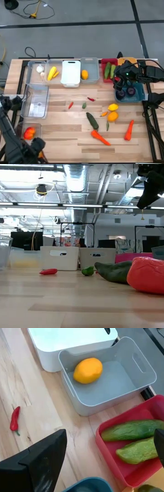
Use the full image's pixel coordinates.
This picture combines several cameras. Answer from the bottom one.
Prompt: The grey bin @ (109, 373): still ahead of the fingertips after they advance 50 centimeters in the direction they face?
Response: nope

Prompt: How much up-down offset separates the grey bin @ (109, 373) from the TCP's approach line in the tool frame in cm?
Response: up 0.8

